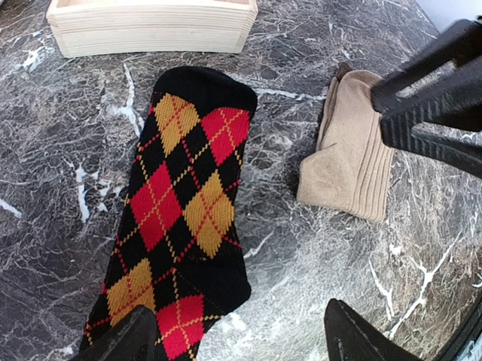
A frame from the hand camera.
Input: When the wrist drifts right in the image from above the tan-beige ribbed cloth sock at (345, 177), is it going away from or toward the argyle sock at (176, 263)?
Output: away from
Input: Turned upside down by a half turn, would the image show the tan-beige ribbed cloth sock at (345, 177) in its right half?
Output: no
